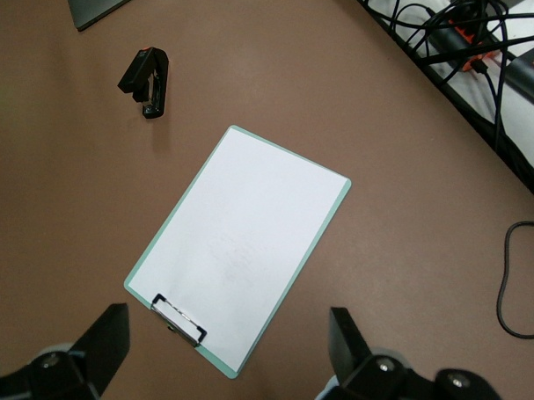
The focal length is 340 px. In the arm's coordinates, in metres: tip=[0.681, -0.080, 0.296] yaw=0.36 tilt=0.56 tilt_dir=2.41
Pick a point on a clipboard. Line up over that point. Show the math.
Clipboard: pixel (215, 272)
Spot straight below the gripper: (310, 318)
Offset right in the picture ≈ -0.129 m
Offset up in the picture ≈ 0.063 m
Picture right, in the arm's axes = (cos(yaw), sin(yaw)) = (cos(0.36), sin(0.36)) = (0.936, 0.352)
Picture up, in the arm's axes = (-sin(yaw), cos(yaw)) = (-0.352, 0.936)
Move = offset right × picture right + offset up × picture up = -0.129 × (0.936, 0.352) + 0.063 × (-0.352, 0.936) = (-0.143, 0.014) m
New position = tip + move = (0.681, -0.080) + (-0.143, 0.014) = (0.538, -0.066) m
Distance to move = √((-0.143)² + 0.014²) = 0.144 m
Already lined up (within 0.02 m)? 0.144 ≥ 0.02, so no
